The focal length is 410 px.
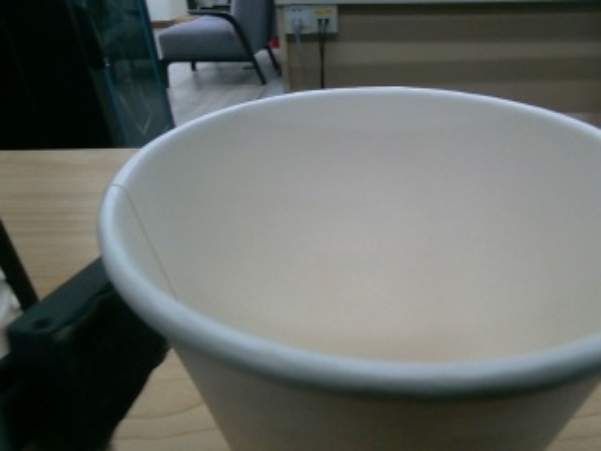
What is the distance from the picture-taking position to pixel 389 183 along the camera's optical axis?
10.4 centimetres

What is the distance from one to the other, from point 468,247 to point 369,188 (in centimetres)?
2.9

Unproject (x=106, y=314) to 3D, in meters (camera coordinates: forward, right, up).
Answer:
(0.064, -0.029, -0.013)

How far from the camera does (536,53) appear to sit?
4.297 ft

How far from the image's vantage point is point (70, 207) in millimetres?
298

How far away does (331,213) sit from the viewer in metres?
0.10

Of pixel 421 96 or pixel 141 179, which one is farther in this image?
pixel 421 96

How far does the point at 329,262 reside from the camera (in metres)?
0.11

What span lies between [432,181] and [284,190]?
0.04 metres

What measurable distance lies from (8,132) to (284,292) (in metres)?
1.67

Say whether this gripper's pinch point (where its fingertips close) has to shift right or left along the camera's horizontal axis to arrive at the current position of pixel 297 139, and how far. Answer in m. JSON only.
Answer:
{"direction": "left", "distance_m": 0.019}

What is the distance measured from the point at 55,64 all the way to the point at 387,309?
1.54 metres

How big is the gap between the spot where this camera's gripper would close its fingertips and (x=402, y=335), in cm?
2.7

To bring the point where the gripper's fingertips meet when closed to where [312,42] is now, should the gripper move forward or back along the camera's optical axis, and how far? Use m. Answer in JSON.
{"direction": "forward", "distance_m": 1.239}

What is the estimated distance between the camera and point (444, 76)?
1379mm

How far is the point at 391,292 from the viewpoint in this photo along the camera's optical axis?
112mm

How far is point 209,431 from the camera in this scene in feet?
0.48

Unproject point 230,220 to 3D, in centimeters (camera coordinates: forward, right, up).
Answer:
(9.2, -1.5, 0.1)

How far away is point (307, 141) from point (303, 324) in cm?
4.8

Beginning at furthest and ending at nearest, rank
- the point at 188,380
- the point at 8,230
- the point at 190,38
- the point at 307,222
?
1. the point at 190,38
2. the point at 8,230
3. the point at 188,380
4. the point at 307,222

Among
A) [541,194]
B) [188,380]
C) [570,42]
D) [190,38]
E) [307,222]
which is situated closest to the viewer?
[541,194]

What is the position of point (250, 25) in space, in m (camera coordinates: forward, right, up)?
(3.069, -0.363, 1.490)

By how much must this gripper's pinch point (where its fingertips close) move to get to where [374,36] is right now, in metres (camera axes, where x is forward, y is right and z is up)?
(1.219, 0.228, 0.632)

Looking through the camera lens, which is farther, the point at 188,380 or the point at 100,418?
the point at 188,380

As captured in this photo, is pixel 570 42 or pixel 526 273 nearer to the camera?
pixel 526 273

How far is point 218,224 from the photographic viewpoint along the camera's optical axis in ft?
0.29

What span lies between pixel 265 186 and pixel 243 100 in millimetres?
2906
